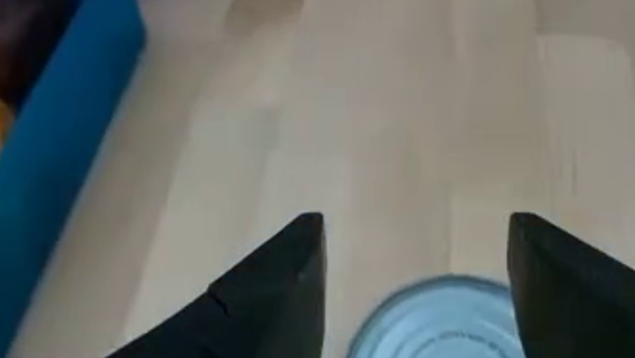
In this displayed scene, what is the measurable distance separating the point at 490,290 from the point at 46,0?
280 mm

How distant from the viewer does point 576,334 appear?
0.255 ft

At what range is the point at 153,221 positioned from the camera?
31.2 cm

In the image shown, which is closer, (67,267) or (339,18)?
(67,267)

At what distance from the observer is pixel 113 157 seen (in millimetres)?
337

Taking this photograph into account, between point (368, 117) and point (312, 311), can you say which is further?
point (368, 117)

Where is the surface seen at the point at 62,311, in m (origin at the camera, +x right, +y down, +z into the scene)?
(-0.115, 0.059, 0.291)

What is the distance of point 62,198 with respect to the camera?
31.2cm

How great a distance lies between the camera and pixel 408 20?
0.368m

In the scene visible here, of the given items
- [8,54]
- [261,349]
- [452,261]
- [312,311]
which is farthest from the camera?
[8,54]

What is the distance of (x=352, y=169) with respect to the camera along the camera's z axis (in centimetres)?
31.3

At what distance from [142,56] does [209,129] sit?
0.256 feet

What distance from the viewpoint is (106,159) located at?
0.338 metres

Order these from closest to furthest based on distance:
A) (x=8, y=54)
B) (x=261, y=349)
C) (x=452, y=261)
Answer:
(x=261, y=349), (x=452, y=261), (x=8, y=54)

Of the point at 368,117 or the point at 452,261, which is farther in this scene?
the point at 368,117

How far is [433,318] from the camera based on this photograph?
0.758 ft

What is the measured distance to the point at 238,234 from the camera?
30.1 centimetres

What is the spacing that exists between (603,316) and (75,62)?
0.963ft

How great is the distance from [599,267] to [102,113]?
30.6cm

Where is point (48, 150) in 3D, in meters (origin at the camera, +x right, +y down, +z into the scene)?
(-0.125, -0.014, 0.296)

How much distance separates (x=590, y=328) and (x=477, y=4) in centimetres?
32.6

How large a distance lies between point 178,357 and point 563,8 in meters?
0.358

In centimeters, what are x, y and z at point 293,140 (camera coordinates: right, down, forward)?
(-1.2, -2.0, 32.8)
